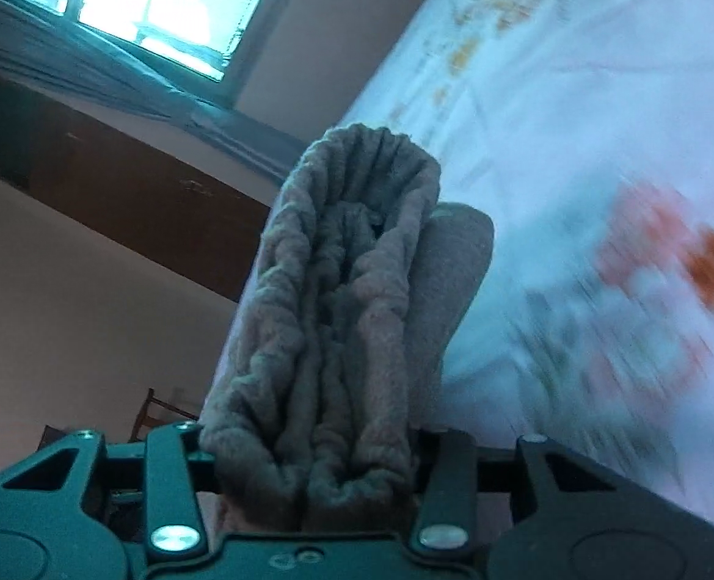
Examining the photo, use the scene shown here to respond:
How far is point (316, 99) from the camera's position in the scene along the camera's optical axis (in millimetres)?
1742

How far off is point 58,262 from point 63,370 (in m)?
0.684

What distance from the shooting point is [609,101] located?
0.250m

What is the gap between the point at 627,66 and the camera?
24.1 cm

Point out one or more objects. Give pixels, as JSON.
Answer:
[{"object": "bunched grey-brown fleece pants", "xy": [340, 351]}]

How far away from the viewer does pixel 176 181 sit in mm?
2129

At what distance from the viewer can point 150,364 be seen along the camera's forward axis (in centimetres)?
238.3

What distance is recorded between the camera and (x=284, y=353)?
0.358 feet

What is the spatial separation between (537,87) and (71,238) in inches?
111.20

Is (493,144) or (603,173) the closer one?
(603,173)

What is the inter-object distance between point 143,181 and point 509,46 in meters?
2.175

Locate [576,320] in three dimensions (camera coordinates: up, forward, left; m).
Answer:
(-0.015, 0.213, -0.113)

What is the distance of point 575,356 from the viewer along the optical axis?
0.670ft

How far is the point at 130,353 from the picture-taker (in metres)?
2.347

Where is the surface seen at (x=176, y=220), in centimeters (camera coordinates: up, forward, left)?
(39.1, 233.5, 98.7)

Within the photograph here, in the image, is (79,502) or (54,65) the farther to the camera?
(54,65)

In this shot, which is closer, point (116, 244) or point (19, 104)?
point (19, 104)

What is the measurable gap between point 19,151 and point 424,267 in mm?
2888
